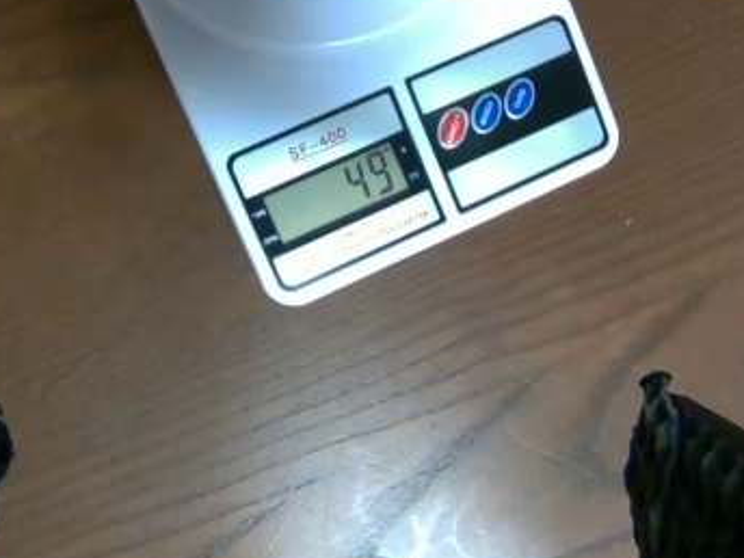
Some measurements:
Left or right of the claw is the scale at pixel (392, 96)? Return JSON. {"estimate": "right"}
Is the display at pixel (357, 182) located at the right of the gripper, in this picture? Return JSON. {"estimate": true}
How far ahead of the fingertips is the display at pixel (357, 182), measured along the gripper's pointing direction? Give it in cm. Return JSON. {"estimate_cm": 17}
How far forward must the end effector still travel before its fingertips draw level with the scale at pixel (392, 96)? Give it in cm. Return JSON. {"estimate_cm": 18}
